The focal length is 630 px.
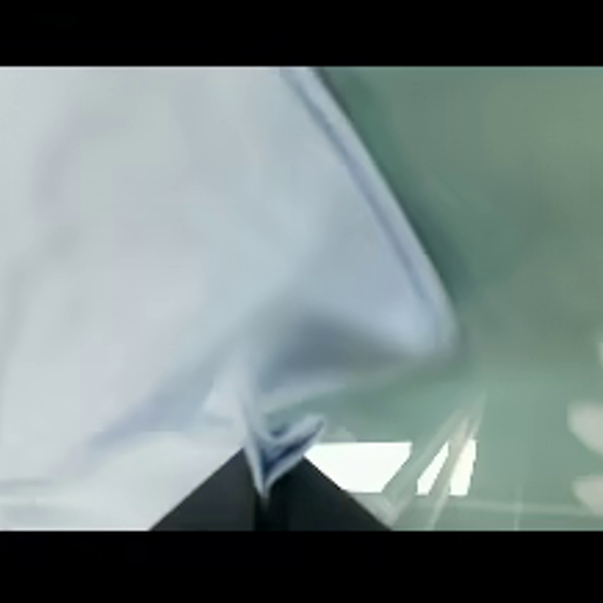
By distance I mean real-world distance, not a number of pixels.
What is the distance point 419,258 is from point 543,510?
0.282 ft

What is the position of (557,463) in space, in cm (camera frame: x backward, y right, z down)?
(-17.9, 7.1, 4.5)

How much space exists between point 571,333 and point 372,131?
0.068m

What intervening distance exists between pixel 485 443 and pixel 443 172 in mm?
85

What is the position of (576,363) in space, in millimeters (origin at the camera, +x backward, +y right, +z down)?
(-160, 67, 15)

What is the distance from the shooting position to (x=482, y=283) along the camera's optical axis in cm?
16.3

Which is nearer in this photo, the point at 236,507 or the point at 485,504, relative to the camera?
the point at 236,507

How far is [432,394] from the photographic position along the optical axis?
19.3 centimetres

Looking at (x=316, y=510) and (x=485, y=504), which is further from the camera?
(x=485, y=504)

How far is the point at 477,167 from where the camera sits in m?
0.144

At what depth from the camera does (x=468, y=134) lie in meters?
0.140

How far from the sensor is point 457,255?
162mm

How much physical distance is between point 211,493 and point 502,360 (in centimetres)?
8.4

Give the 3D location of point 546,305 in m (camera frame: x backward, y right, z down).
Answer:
(-0.156, 0.058, 0.001)

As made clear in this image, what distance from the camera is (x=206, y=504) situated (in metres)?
0.139

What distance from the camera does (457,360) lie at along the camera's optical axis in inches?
7.13

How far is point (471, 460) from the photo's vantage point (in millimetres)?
196

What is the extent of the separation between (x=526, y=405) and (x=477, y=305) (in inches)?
1.27

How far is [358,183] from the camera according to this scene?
6.48 inches
